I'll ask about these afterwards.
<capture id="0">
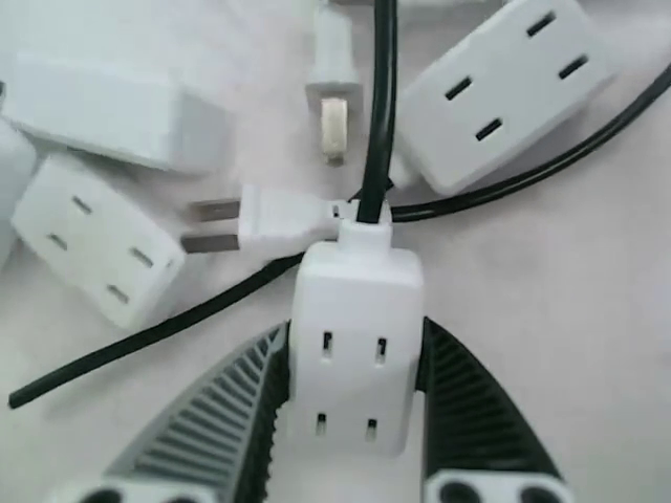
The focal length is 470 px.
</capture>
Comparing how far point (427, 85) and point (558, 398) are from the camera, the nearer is point (427, 85).
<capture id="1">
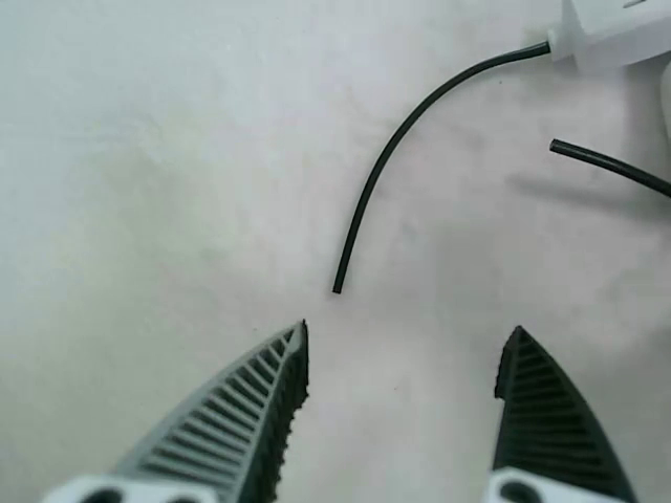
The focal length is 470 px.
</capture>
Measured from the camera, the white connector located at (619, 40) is 158 millimetres away.
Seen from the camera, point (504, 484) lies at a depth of 77 millimetres.
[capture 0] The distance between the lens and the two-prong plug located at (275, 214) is 118 millimetres.
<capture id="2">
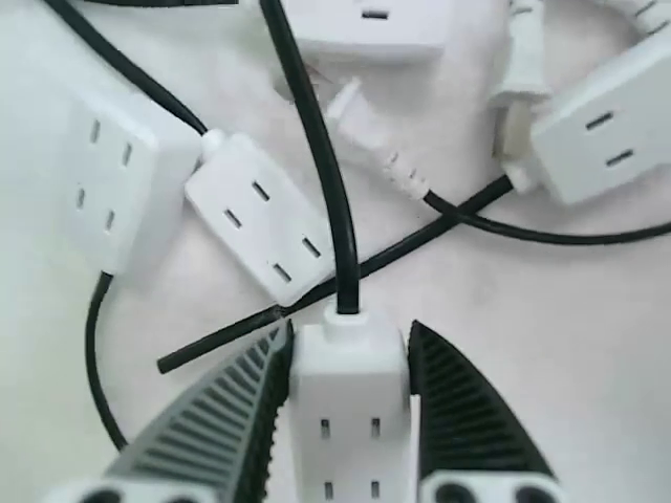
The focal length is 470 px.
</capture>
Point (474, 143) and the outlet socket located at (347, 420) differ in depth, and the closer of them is the outlet socket located at (347, 420).
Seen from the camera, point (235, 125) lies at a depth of 153 millimetres.
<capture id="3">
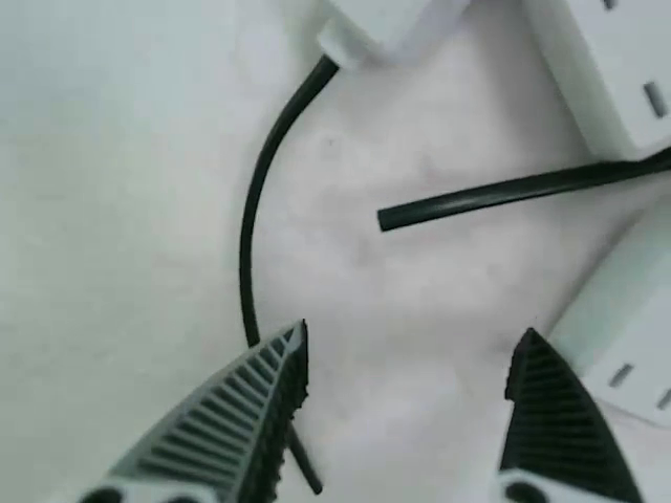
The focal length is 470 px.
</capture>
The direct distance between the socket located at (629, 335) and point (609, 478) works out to 42 millimetres.
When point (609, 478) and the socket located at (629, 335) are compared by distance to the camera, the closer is point (609, 478).
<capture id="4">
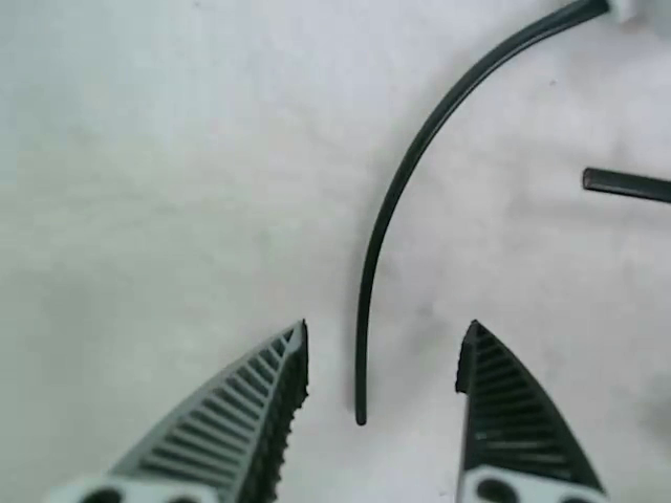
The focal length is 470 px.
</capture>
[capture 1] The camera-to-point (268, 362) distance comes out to 110 millimetres.
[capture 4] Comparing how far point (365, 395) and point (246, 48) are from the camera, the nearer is point (246, 48).
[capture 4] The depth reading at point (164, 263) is 133 millimetres.
